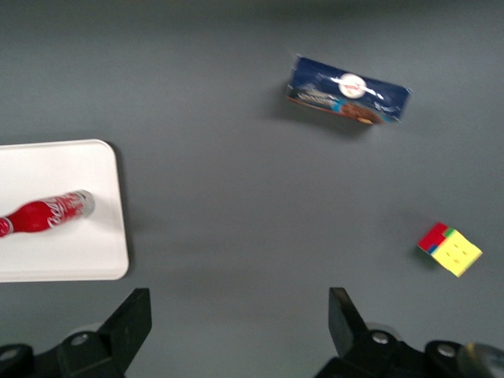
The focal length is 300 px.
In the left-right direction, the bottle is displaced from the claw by 31.4 cm left.
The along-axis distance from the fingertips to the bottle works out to 29.9 cm.
